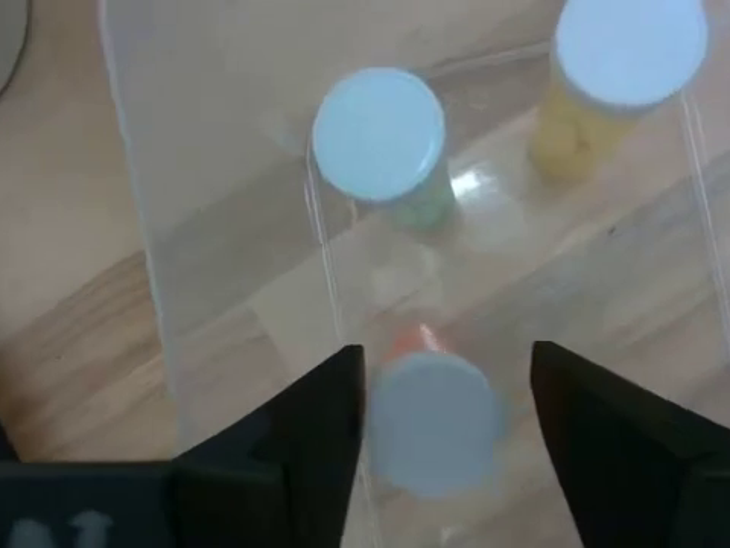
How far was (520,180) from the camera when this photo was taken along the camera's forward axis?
15.1 cm

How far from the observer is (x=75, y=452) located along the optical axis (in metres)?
0.182

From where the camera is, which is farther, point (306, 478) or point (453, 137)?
point (453, 137)

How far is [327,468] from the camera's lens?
0.250 feet

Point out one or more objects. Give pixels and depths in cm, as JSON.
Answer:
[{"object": "white-capped bottle", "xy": [432, 426], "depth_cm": 11.4}, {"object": "bin", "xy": [160, 289], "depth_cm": 17.6}]

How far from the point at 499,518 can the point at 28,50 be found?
231mm

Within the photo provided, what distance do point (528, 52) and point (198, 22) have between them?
0.112m

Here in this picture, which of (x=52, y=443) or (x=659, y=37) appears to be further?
(x=52, y=443)

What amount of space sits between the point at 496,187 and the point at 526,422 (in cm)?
7.4

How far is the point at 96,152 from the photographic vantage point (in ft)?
0.595

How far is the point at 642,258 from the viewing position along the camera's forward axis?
14.3 cm

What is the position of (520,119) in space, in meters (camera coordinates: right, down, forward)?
(0.049, -0.048, 0.151)

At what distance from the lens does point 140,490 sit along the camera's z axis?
3.7cm

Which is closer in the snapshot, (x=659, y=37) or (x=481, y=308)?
(x=659, y=37)

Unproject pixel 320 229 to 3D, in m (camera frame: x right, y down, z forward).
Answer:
(-0.014, -0.015, 0.164)

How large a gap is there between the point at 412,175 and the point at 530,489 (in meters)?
0.111

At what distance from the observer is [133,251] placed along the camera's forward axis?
17.8 centimetres

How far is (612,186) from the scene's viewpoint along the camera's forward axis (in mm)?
145
